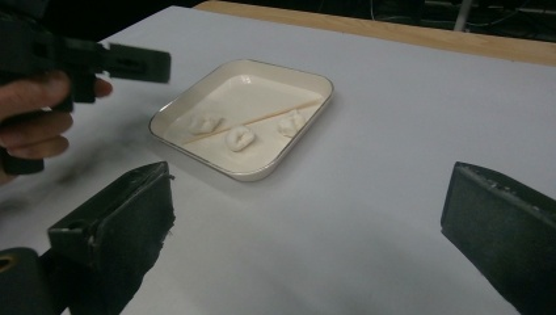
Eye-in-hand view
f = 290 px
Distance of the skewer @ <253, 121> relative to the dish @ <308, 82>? 74 mm
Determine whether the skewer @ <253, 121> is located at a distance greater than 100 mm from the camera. yep
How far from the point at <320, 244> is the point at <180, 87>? 271 mm
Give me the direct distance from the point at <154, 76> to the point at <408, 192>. 218 mm
